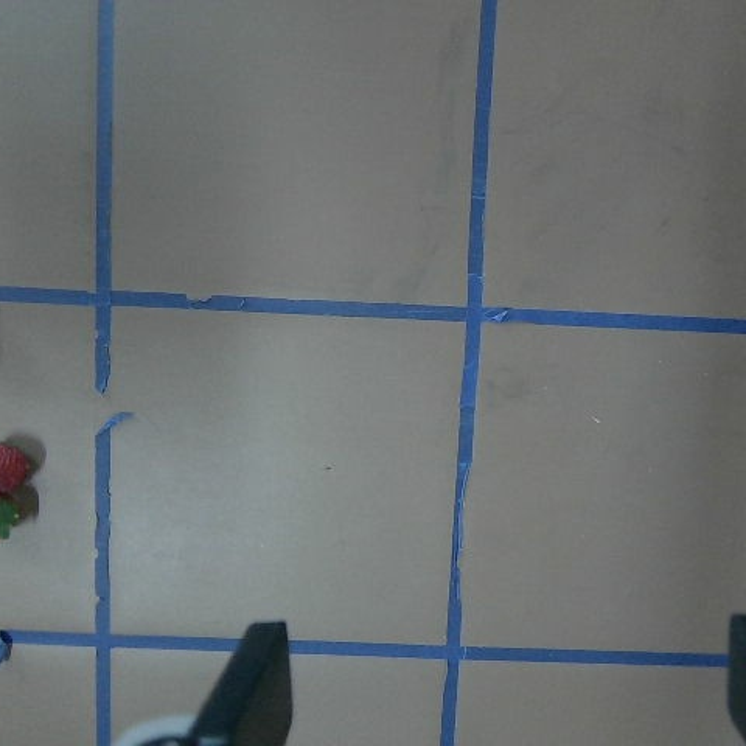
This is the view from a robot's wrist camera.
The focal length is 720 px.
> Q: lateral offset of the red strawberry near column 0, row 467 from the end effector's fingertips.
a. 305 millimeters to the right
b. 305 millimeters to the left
b
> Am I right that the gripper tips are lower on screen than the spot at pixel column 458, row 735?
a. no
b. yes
a
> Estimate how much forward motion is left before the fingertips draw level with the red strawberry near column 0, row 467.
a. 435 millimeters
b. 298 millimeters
b
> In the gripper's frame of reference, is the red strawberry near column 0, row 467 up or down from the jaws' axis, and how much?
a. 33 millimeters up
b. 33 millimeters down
b
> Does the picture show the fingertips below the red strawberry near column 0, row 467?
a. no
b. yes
b
